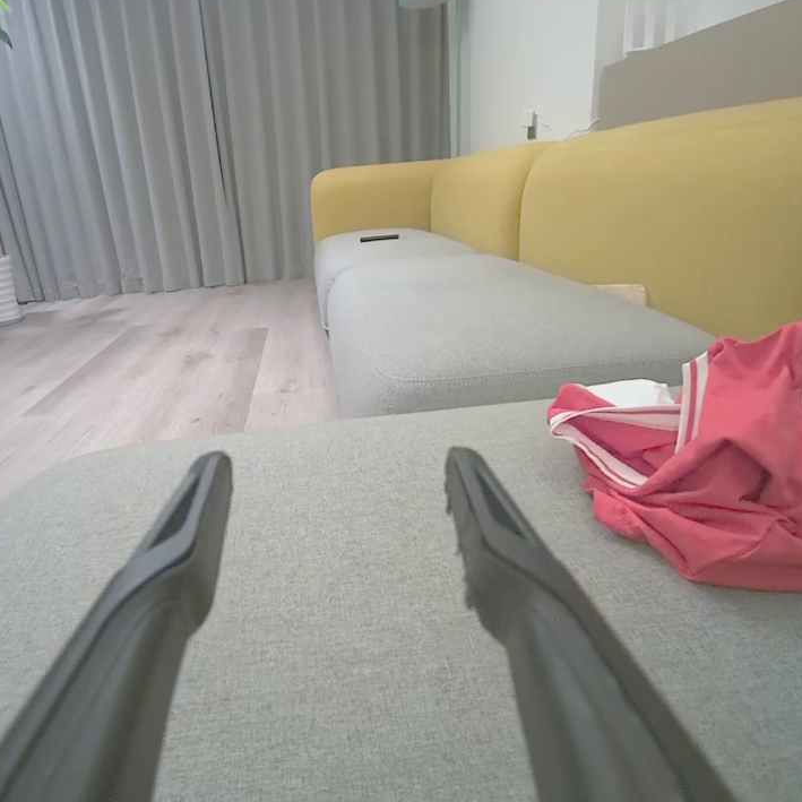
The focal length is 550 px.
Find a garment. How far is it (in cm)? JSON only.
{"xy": [743, 464], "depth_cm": 26.9}
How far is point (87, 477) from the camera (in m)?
0.491
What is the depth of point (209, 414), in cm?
160.8
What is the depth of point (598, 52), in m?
1.723
